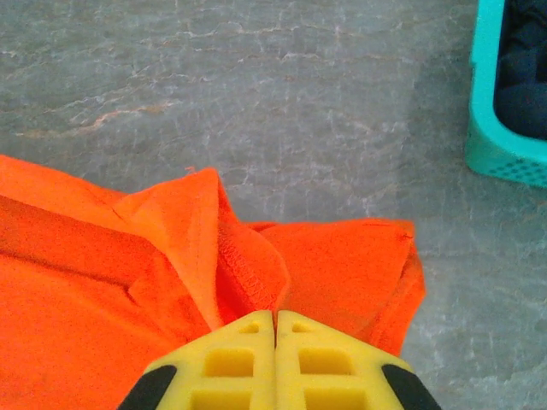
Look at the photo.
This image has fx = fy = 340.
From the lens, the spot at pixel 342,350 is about 0.070m away.
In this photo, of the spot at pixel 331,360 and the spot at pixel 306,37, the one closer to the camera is the spot at pixel 331,360.
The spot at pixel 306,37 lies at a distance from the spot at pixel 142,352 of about 0.355m.
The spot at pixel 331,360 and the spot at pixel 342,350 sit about 0.004m from each other.
